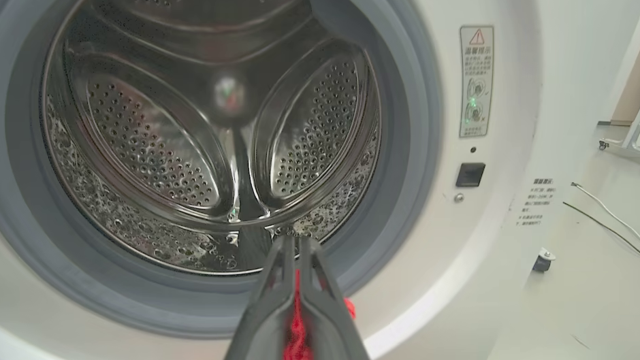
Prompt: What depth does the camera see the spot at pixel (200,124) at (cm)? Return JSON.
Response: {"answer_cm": 55.8}

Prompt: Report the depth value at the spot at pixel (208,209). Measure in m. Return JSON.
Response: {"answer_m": 0.602}

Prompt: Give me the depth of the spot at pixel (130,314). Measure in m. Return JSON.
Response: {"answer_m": 0.251}

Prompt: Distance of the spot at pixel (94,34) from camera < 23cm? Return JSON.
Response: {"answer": false}

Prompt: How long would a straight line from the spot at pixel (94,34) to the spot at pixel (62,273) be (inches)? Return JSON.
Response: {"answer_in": 16.1}

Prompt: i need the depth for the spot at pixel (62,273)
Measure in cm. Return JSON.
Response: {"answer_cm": 22.5}

